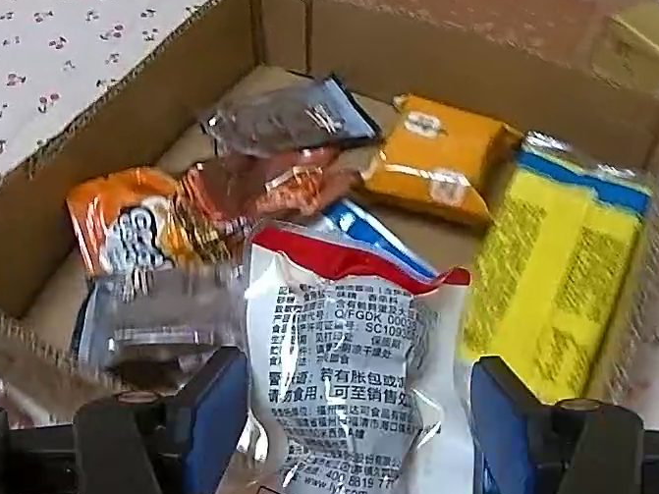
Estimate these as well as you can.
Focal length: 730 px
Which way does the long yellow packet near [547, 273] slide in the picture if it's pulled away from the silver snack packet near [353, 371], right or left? right
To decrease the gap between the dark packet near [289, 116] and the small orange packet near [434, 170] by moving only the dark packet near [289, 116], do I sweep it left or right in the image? right
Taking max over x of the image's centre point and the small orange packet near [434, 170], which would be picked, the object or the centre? the object
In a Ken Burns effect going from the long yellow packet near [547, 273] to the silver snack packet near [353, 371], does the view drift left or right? left
